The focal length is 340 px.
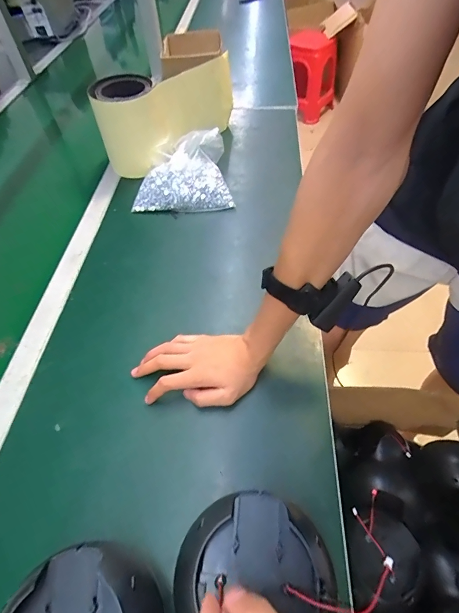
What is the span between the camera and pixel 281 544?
29.4 cm

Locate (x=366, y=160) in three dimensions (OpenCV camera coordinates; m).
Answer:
(0.104, -0.110, 0.260)

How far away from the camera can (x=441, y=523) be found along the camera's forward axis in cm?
57.7

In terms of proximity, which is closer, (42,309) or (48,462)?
(48,462)

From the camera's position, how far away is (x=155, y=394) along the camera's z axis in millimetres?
429

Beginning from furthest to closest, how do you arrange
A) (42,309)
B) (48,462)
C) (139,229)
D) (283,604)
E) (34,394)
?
(139,229) > (42,309) > (34,394) > (48,462) > (283,604)

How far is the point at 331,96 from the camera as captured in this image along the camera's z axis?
7.401ft

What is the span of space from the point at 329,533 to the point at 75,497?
289 mm

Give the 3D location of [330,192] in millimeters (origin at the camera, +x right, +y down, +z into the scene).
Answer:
(83, -93, 280)

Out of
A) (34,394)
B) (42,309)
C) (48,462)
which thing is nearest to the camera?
(48,462)

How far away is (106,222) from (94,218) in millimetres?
30

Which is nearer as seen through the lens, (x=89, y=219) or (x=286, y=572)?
(x=286, y=572)

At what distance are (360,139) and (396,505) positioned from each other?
0.545 m

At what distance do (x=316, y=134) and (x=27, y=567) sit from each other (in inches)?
95.31

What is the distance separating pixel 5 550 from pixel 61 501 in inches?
2.58

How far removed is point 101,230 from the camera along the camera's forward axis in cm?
65.0

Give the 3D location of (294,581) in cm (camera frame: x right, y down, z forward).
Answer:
(5.2, 22.0, 27.5)

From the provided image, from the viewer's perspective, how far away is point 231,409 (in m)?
0.441

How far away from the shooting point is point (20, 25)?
1.214 meters

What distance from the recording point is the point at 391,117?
0.235m

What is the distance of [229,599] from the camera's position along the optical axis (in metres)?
0.219

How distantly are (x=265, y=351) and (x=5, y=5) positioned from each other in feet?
4.953

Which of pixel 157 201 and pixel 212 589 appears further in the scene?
pixel 157 201
